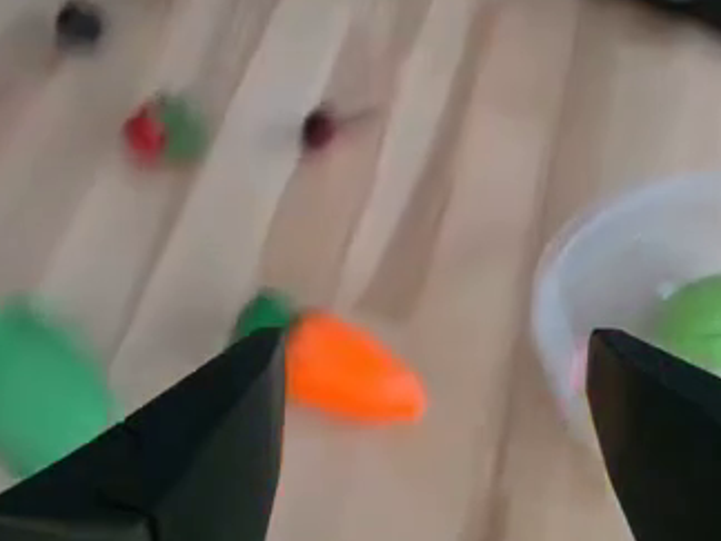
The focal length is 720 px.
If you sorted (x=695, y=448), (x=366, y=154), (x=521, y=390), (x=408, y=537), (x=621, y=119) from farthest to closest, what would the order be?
(x=621, y=119), (x=366, y=154), (x=521, y=390), (x=408, y=537), (x=695, y=448)

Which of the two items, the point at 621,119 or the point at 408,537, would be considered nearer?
the point at 408,537

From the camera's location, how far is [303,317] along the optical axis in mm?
325

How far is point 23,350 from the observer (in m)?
0.294

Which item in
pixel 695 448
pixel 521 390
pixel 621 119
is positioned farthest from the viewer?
pixel 621 119

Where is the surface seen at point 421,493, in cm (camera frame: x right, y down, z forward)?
(2.9, 10.3, 34.1)

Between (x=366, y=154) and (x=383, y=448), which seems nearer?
(x=383, y=448)

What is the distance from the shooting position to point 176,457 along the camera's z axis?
0.067 m

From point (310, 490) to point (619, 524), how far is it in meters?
0.153

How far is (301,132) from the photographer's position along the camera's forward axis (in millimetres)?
395

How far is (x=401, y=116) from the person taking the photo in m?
0.412

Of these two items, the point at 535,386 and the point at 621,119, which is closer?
the point at 535,386

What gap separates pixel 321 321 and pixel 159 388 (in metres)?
0.081

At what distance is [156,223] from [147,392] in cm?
8.4

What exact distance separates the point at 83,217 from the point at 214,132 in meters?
0.080

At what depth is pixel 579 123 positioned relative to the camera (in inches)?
17.13

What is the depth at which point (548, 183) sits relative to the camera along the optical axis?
41.5cm

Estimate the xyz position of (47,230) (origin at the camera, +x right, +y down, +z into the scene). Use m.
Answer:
(-0.149, -0.019, 0.351)

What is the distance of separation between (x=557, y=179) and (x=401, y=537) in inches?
8.53

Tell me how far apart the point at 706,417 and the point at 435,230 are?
1.040ft

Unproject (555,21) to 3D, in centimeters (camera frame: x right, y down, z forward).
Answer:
(12.8, -16.3, 46.1)

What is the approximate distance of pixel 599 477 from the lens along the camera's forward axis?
35.9 centimetres

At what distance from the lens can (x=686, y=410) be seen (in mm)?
80
